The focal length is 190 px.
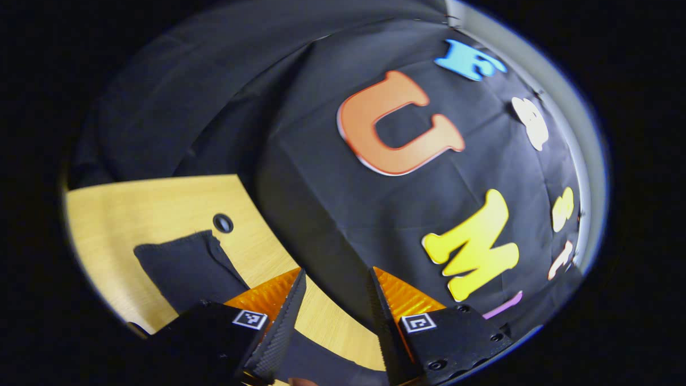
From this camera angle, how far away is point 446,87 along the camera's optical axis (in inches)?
16.25

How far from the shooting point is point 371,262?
0.470 meters

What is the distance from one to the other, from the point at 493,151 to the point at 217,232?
2.538ft

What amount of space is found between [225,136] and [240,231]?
1.350 ft

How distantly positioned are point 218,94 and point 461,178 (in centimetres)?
81.5

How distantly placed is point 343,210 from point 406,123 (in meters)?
0.313

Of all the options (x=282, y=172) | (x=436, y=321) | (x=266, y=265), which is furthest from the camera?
(x=282, y=172)

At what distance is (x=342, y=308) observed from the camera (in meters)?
0.539

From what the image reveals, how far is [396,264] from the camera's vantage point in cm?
46.3

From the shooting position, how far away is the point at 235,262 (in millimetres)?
310

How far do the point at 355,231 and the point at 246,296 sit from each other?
401 millimetres

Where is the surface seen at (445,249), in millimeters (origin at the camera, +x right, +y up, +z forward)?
(293, -181, 437)

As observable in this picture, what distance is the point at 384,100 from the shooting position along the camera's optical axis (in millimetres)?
438

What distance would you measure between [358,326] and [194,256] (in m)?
0.600

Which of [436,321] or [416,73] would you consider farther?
[416,73]

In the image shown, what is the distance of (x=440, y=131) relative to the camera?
42.1cm

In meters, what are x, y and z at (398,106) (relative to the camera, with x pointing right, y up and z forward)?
(0.153, 0.272, 0.434)

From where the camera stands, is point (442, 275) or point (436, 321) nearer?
point (436, 321)

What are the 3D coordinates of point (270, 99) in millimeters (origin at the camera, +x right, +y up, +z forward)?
(-234, 349, 490)

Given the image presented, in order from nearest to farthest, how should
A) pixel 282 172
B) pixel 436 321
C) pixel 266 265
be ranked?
1. pixel 436 321
2. pixel 266 265
3. pixel 282 172

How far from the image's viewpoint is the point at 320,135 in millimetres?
450

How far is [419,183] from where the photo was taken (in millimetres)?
431

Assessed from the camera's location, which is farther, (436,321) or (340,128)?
(340,128)
